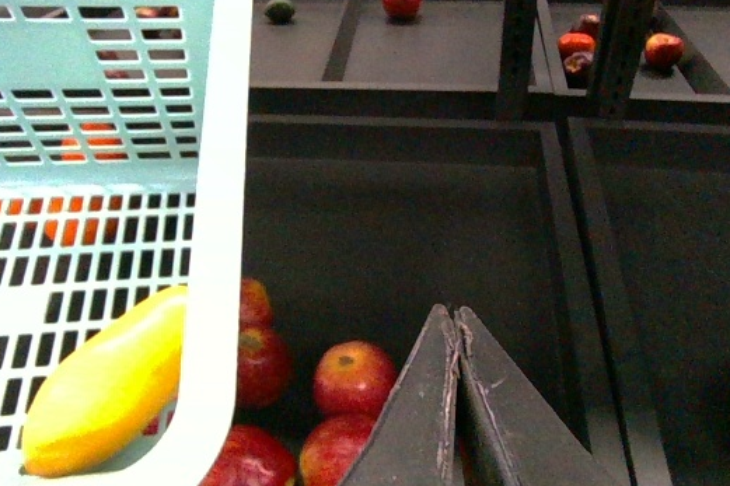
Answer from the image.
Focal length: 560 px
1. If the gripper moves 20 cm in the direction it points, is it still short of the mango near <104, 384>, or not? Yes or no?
no
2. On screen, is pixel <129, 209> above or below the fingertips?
above
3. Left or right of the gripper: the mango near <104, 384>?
left
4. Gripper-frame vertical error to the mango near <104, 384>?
down 15.6 cm
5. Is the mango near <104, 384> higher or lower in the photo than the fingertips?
lower
